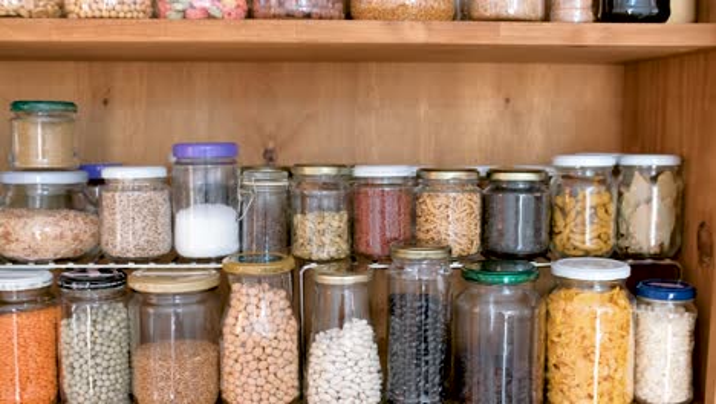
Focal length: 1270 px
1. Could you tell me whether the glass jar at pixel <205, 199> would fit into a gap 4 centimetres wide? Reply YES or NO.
NO
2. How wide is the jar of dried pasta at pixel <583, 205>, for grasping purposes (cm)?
7.9 centimetres
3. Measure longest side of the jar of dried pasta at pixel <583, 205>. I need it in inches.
4.9 inches
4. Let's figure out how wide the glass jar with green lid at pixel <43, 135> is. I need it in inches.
3.4 inches
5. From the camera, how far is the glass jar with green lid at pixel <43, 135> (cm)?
158.2 centimetres
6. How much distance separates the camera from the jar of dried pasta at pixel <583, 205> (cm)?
159.3 centimetres
